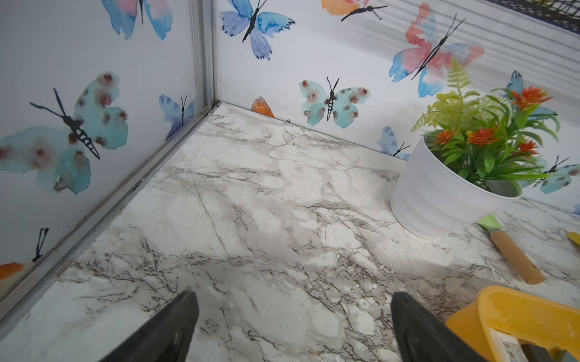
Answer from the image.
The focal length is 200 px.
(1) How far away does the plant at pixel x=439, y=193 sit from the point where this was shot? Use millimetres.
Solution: 259 millimetres.
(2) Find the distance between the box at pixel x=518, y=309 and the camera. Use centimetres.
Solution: 22.1 centimetres.
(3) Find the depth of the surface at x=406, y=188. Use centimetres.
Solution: 30.6 centimetres.
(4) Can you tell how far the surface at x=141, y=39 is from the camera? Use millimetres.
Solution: 280 millimetres.
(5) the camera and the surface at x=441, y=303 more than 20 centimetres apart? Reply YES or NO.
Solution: YES.
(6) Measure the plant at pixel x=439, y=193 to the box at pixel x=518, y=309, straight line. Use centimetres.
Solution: 13.7 centimetres.
